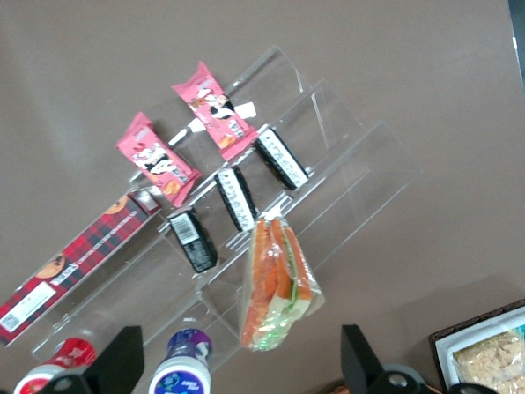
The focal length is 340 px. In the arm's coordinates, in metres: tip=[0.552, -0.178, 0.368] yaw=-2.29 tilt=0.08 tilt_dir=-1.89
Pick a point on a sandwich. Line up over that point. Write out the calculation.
Sandwich: at (277, 280)
Spot straight below the gripper: (244, 222)
Offset right in the picture ~ 0.028 m
Offset up in the picture ~ -0.020 m
Picture right, in the arm's axes = (cos(yaw), sin(yaw)) = (cos(-2.29), sin(-2.29)) = (-0.659, -0.752)
Picture up, in the arm's axes = (-sin(yaw), cos(yaw)) = (0.752, -0.659)
Move = offset right * picture right + offset up * picture up = 0.028 * (-0.659, -0.752) + (-0.020) * (0.752, -0.659) = (-0.033, -0.008) m
New position = tip + move = (0.552, -0.178) + (-0.033, -0.008) = (0.519, -0.186) m
Length of the move = sqrt((-0.033)**2 + (-0.008)**2) = 0.034 m
Already lined up (within 0.02 m)? 0.034 >= 0.02, so no
